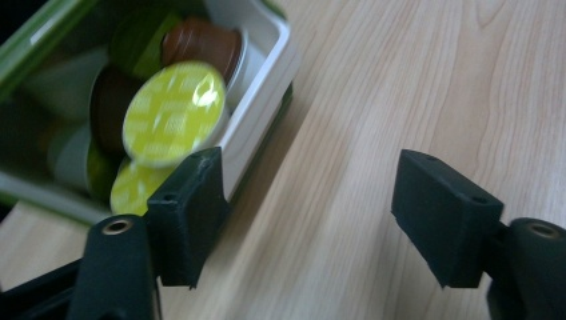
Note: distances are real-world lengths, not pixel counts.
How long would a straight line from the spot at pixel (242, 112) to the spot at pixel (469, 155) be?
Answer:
11.2 centimeters
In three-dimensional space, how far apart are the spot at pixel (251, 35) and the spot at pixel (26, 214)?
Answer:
38.0 centimeters
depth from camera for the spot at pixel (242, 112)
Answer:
13.9 centimeters
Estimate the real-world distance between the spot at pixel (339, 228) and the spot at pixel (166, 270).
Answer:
9.8 centimeters
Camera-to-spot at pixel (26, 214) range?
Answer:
35.8 centimeters
